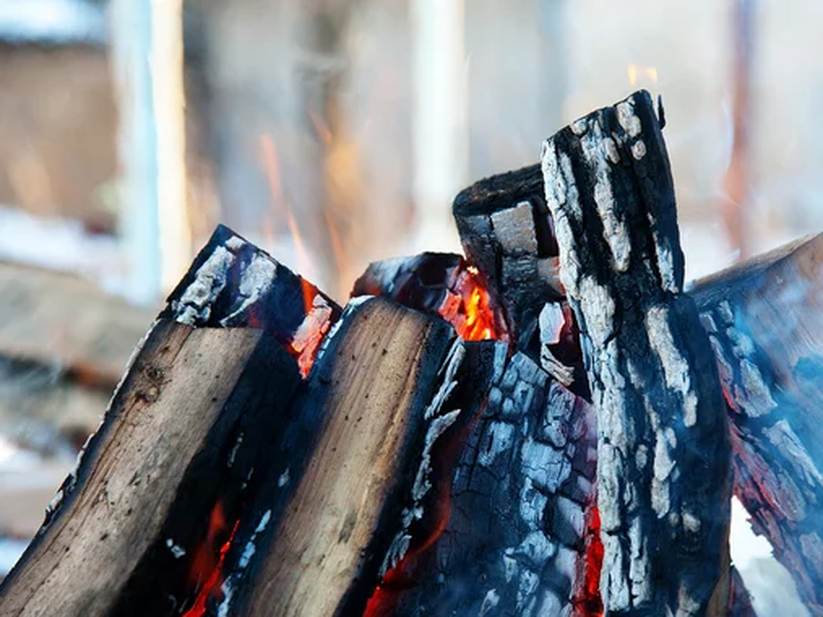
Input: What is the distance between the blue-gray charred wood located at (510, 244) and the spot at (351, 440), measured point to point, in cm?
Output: 16.9 cm
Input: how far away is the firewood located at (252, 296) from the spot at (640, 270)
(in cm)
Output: 25.2 cm
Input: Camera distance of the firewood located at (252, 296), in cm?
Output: 69.3 cm
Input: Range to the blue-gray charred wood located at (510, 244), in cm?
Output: 70.2 cm
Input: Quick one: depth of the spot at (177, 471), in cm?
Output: 60.3 cm
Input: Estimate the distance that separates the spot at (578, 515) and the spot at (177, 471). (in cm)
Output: 23.7 cm
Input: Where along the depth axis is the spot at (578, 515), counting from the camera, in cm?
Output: 64.9 cm
